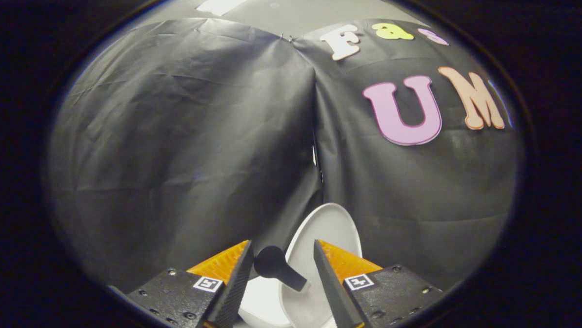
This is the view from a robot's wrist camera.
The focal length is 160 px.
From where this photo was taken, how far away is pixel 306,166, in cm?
49.5 cm.

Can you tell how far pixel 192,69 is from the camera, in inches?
14.1 in.

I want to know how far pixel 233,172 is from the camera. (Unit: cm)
34.5 cm.

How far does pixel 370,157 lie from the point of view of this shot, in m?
0.487 m.

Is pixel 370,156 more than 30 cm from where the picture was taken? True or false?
True.

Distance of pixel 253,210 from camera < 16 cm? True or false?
False.

